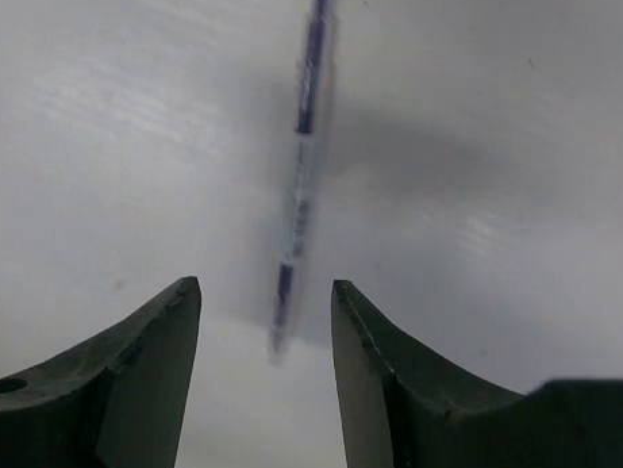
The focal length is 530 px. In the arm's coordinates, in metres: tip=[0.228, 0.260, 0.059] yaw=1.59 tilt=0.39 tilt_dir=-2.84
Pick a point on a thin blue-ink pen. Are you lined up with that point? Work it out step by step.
Thin blue-ink pen: at (320, 15)
Going straight down, the gripper lands at: (281, 220)
Error right in the image: about 0.012 m
Error up in the image: about 0.069 m
Image right, in the arm's axes = (cos(yaw), sin(yaw)) = (cos(1.59), sin(1.59)) = (-0.019, 1.000)
Image up, in the arm's axes = (-sin(yaw), cos(yaw)) = (-1.000, -0.019)
Move = error right * image right + error up * image up = 0.012 * (-0.019, 1.000) + 0.069 * (-1.000, -0.019) = (-0.069, 0.011) m
Target = tip + move = (0.228, 0.260) + (-0.069, 0.011) = (0.159, 0.271) m
Distance to move = sqrt((-0.069)^2 + 0.011^2) = 0.070 m
Lined up (within 0.02 m)? 0.070 >= 0.02, so no
